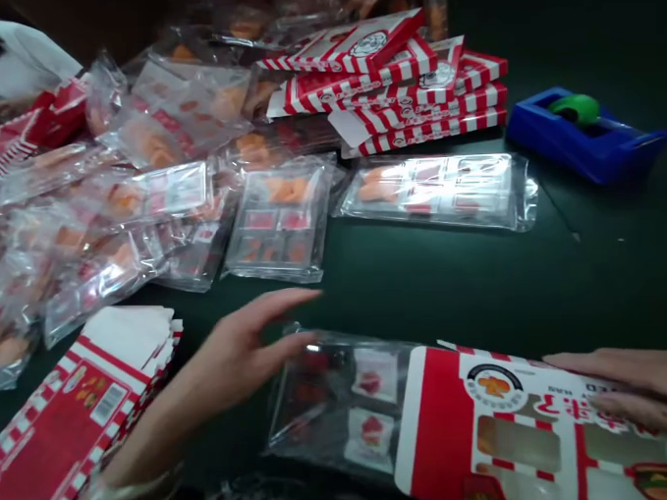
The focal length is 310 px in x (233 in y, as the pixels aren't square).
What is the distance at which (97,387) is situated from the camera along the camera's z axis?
35.8 centimetres

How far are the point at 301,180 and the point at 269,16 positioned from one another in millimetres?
465

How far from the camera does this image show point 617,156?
0.305 meters

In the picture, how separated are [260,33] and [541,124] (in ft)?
1.712

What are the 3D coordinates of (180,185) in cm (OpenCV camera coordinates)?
(-25.5, -14.3, 48.9)

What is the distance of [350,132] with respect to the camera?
0.468m

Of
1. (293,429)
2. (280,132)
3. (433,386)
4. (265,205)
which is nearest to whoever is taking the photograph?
(433,386)

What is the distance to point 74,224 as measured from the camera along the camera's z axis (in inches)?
18.28

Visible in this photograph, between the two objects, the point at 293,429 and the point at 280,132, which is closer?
the point at 293,429

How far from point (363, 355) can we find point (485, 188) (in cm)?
28.5

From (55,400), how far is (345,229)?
41.9 cm

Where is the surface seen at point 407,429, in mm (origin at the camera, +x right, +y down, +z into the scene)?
(54, 176, 260)

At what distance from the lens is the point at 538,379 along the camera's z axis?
0.250 metres

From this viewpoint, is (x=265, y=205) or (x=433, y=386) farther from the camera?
(x=265, y=205)

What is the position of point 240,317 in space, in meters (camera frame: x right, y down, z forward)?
(-0.078, 0.073, 0.264)

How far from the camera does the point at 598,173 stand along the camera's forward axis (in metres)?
0.331

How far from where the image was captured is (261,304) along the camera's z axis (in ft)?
0.883

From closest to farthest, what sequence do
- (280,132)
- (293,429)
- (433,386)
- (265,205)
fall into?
(433,386), (293,429), (265,205), (280,132)

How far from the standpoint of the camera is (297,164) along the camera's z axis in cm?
45.6

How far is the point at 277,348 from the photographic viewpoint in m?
0.253

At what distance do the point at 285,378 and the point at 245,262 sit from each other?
7.24 inches

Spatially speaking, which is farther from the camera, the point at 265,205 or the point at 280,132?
the point at 280,132

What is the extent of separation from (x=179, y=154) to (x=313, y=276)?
36.7 centimetres
